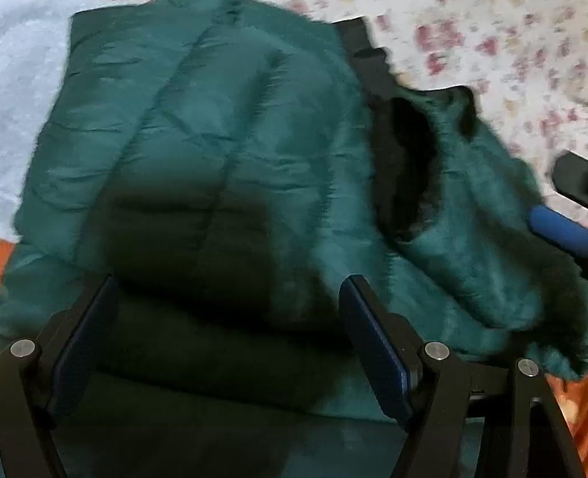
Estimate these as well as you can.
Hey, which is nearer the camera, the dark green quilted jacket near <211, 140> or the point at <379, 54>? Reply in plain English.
The dark green quilted jacket near <211, 140>, by the look of it.
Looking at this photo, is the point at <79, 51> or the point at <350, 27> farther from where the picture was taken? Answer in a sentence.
I think the point at <350, 27>.
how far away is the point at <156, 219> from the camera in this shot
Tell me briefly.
13.7 centimeters.
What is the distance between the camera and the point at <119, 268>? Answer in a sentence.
It's roughly 12.9 centimeters from the lens.
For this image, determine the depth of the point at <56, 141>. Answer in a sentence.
I'd estimate 12.9 centimeters.
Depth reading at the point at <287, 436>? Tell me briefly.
13.6 centimeters, roughly.
